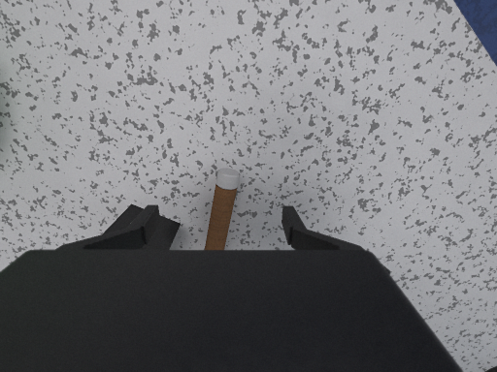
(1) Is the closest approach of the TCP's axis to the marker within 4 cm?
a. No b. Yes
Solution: b
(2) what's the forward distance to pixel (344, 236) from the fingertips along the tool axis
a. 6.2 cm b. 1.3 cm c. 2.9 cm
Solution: a
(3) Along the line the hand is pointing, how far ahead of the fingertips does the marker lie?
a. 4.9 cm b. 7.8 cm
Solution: a
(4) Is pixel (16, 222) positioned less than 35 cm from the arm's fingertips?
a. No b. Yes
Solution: b
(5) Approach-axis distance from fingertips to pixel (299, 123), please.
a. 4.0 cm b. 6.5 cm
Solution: b
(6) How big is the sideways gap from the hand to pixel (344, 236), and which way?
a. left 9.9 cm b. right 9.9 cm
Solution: b
